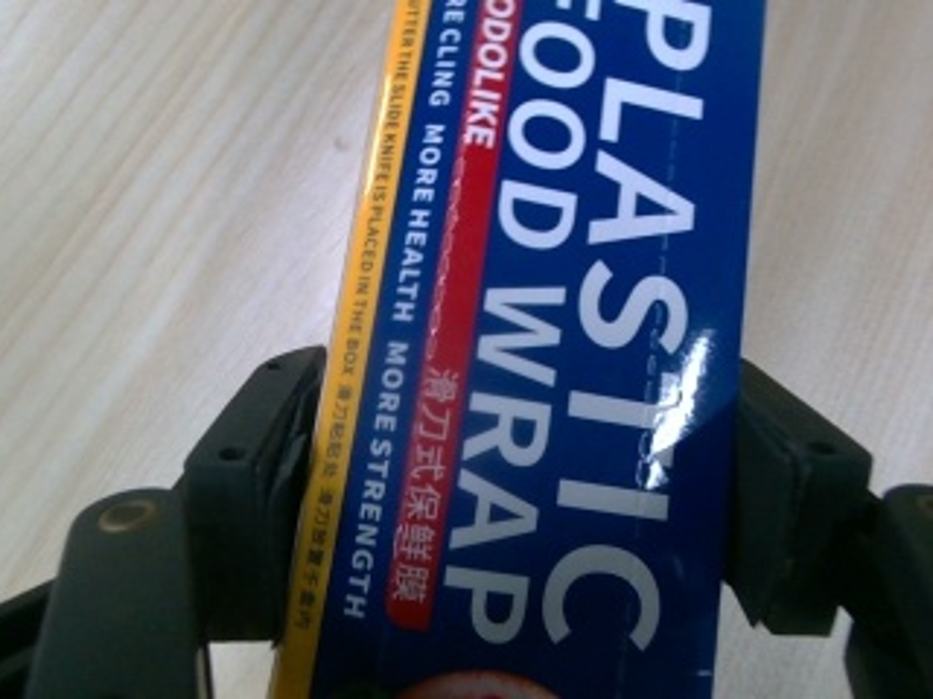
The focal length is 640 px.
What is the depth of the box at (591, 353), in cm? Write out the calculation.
True size ≈ 5.0 cm
Edge pixels: (333, 334), (734, 365)
Size in the image = √((734 - 333)² + (365 - 334)²) = 402 px
Depth = focal length · true size / size in the image = 640 · 5.0 / 402 = 8.0 cm
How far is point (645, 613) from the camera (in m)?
0.075
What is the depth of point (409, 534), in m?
0.075
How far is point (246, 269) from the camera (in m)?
0.129
